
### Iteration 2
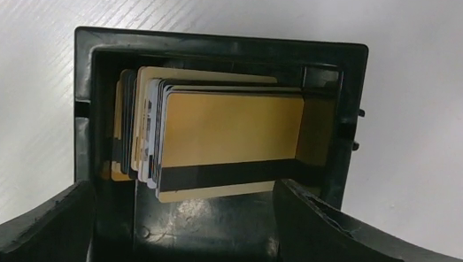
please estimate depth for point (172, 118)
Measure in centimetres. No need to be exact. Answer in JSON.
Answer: {"estimate_cm": 18}
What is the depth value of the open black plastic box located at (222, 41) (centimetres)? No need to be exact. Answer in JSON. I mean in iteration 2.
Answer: {"estimate_cm": 16}

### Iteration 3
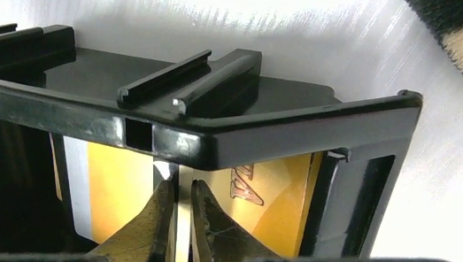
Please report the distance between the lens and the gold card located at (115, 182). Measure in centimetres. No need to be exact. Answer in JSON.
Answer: {"estimate_cm": 16}
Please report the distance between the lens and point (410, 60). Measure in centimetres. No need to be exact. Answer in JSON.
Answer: {"estimate_cm": 13}
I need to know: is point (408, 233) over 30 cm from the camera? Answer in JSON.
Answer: {"estimate": false}
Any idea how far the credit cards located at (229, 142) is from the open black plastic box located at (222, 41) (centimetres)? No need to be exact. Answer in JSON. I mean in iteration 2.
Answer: {"estimate_cm": 6}
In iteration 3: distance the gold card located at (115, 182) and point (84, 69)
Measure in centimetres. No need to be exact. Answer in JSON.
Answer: {"estimate_cm": 5}
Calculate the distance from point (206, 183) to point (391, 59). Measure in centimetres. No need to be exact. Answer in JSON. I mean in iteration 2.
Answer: {"estimate_cm": 13}
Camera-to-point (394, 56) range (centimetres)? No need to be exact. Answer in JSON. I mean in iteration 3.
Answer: {"estimate_cm": 13}
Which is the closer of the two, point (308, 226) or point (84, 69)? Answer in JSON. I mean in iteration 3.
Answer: {"estimate": "point (308, 226)"}
